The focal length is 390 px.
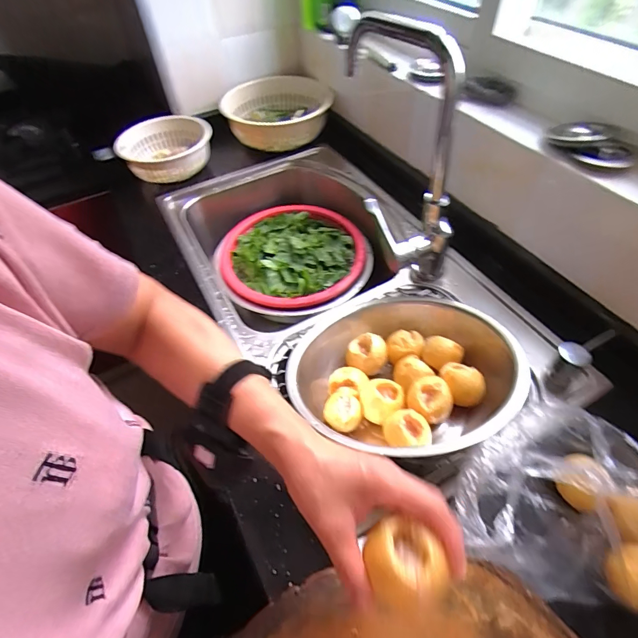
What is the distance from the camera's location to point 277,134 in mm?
929

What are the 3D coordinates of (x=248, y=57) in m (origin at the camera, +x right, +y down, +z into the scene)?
(-0.186, -0.689, 1.036)

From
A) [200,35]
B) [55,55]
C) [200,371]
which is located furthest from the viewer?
[55,55]

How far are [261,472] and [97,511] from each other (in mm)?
303

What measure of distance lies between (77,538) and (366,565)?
0.565 feet

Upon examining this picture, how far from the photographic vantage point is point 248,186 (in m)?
0.992

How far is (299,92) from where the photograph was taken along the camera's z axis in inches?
42.47

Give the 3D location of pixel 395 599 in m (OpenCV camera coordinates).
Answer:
(0.048, 0.177, 0.248)

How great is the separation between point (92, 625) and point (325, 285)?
2.197 ft

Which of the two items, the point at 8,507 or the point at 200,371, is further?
the point at 200,371

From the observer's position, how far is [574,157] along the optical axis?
534mm

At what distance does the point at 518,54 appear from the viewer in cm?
59.9

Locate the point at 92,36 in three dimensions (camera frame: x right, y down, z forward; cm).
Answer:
(-69.4, -86.7, 120.7)

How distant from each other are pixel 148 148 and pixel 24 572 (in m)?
1.047

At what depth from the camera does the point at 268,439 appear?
1.026 feet

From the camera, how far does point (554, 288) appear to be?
0.620m

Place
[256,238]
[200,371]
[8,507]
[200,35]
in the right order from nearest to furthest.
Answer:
1. [8,507]
2. [200,371]
3. [256,238]
4. [200,35]

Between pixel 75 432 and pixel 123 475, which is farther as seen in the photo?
pixel 123 475

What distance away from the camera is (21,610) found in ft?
0.587

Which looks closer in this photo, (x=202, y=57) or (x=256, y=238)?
(x=256, y=238)

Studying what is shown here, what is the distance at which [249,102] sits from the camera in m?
1.116

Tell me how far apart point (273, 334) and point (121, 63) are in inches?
45.11

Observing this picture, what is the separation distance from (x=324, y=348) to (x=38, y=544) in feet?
1.637
